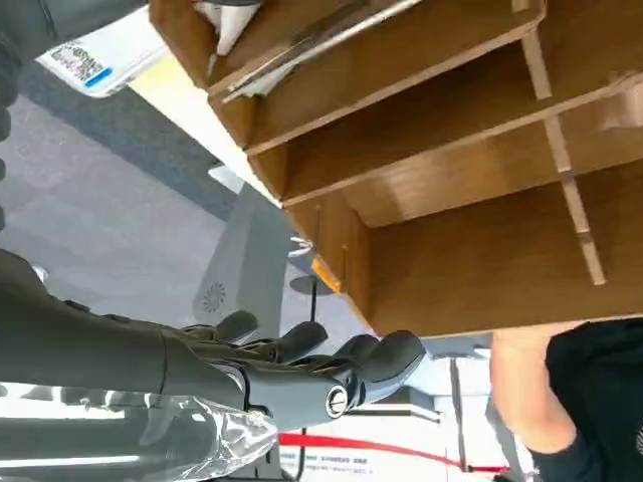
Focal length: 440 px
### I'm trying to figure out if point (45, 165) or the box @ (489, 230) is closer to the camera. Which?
box @ (489, 230)

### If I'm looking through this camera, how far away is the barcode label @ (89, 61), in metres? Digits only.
0.208

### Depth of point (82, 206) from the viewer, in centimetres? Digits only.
192.0

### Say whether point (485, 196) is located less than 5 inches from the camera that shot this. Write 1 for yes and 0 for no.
0

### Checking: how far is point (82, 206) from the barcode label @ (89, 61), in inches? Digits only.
77.7

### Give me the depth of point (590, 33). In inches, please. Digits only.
5.6

